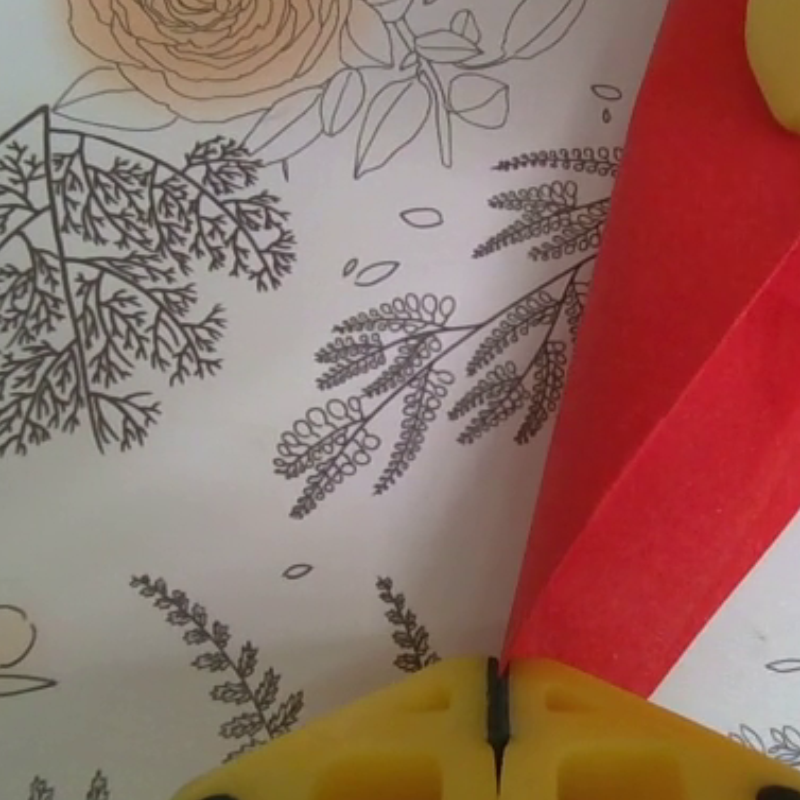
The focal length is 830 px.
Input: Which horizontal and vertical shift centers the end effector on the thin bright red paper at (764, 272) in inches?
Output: right: 1.1 in and up: 1.8 in
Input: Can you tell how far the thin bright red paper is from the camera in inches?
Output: 3.4 in
